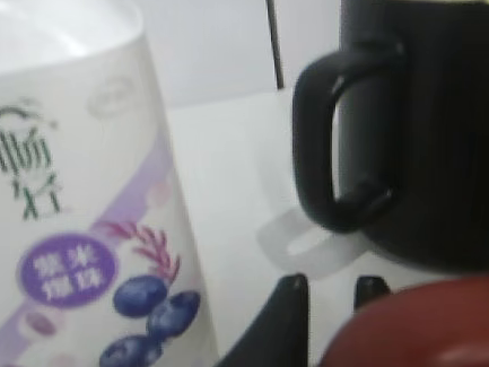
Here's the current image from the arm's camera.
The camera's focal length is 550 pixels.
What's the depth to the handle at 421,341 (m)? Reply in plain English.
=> The camera is 0.069 m from the handle at 421,341.
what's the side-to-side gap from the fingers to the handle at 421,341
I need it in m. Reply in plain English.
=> Looks like 0.010 m right.
